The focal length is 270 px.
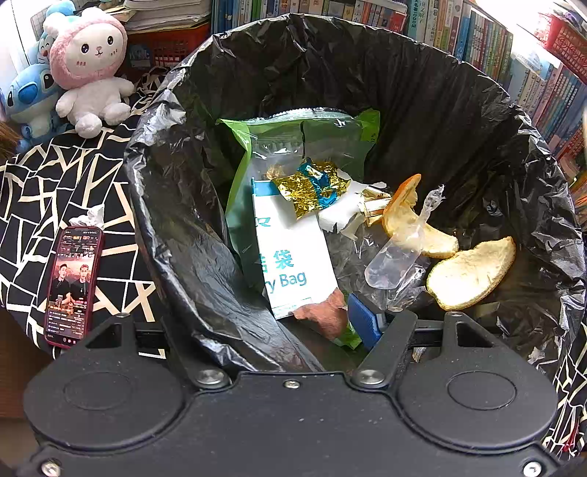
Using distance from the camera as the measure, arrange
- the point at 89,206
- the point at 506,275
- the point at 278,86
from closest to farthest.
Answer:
the point at 506,275 → the point at 278,86 → the point at 89,206

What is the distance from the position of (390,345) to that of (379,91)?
0.244 meters

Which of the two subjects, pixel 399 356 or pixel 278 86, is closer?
pixel 399 356

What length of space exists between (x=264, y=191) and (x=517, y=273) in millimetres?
209

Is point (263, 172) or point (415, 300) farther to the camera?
point (263, 172)

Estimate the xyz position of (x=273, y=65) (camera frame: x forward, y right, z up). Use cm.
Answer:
(20.3, -1.4, 14.1)

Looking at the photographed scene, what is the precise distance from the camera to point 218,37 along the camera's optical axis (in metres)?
0.150

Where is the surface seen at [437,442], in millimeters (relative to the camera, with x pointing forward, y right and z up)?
(36, 29, -40)

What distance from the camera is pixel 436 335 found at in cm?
8.3

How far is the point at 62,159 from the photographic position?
1.178 feet

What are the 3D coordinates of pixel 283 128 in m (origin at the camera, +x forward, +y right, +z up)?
(0.218, -0.005, 0.087)

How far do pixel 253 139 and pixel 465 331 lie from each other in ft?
0.630

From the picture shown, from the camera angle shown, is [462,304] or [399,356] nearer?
[399,356]

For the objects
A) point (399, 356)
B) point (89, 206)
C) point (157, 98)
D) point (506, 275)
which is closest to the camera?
point (399, 356)

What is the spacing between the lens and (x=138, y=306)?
0.902 ft

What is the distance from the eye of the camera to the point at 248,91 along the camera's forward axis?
0.661 feet

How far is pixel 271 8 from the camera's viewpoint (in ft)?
1.234

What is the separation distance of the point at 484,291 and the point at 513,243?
0.044 m

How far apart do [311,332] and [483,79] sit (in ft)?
0.847

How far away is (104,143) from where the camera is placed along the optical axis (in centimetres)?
38.5

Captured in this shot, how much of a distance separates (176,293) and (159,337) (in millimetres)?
20

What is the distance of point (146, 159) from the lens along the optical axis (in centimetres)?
9.6

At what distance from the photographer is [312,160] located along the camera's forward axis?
243 mm
